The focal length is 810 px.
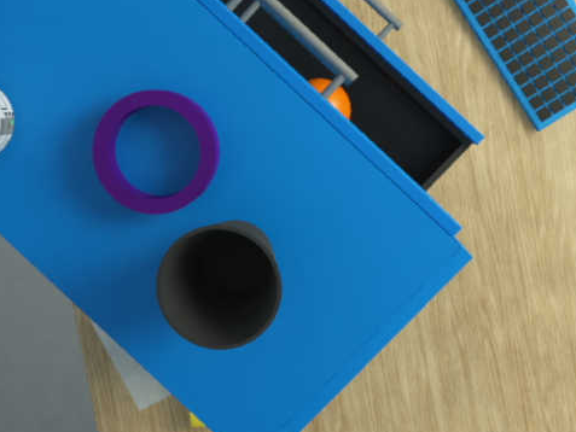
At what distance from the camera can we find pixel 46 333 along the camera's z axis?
6.785ft

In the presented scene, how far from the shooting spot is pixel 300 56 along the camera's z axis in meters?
0.987

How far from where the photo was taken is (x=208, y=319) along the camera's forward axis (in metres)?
0.619

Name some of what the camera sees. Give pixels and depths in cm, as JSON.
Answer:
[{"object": "cup", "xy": [220, 285], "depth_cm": 68.2}, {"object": "keyboard", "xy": [521, 11], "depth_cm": 107.9}]

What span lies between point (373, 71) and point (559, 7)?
28.9 centimetres

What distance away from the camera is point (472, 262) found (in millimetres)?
1146

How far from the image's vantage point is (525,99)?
3.594 ft

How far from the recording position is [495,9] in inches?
42.40

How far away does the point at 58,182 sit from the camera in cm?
68.0

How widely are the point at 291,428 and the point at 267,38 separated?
0.492 meters

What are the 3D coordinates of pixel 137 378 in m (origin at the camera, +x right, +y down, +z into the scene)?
(-0.221, 0.237, 1.195)

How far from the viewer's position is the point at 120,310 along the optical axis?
69.4 centimetres

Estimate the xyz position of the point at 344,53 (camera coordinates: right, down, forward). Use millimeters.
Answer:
(70, -199, 984)
